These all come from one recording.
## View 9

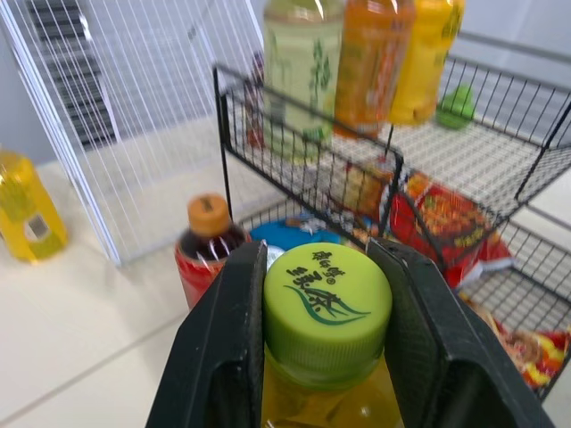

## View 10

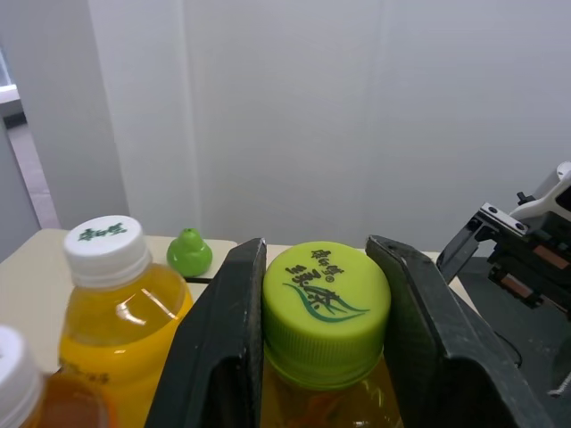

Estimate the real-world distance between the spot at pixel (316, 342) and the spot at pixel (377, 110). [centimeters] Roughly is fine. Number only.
95
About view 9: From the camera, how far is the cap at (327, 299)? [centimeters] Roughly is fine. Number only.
8
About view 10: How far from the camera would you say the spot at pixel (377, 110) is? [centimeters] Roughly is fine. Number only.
93
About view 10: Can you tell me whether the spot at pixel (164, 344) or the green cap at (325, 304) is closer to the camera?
green cap at (325, 304)
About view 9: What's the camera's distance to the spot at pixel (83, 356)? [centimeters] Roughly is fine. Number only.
33
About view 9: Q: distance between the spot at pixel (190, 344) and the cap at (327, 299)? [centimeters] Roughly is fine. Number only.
3
